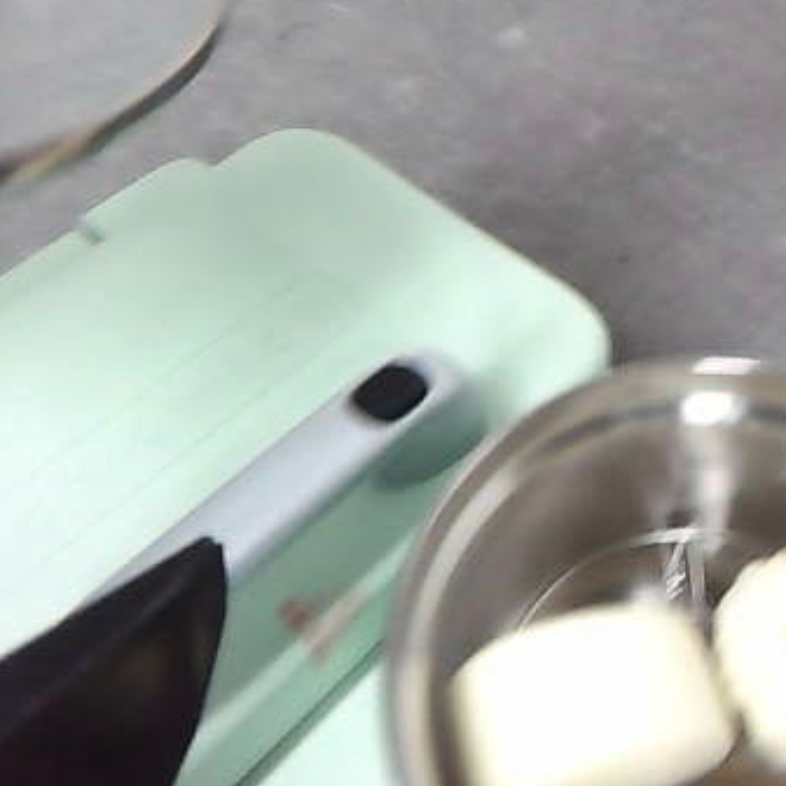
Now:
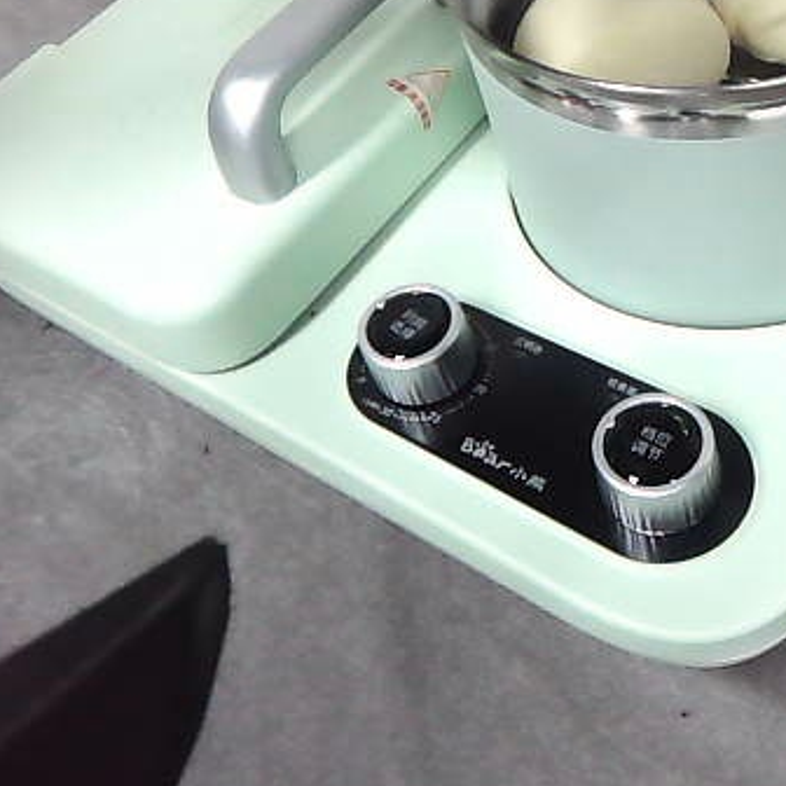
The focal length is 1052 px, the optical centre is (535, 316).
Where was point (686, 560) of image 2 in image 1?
out of view
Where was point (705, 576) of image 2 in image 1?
out of view
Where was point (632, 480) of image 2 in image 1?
out of view
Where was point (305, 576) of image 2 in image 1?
out of view
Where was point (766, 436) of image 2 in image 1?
out of view
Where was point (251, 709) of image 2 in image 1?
out of view
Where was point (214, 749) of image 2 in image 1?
out of view
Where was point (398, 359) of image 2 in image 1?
out of view
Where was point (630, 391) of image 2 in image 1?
out of view
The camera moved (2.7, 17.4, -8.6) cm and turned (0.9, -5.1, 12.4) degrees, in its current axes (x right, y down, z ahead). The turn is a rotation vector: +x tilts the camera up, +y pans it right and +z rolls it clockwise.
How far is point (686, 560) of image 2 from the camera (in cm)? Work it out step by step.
In image 1: out of view, so can't triangulate
Estimated depth ≈ 27.4 cm
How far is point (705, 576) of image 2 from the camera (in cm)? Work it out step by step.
In image 1: out of view, so can't triangulate
Estimated depth ≈ 27.1 cm
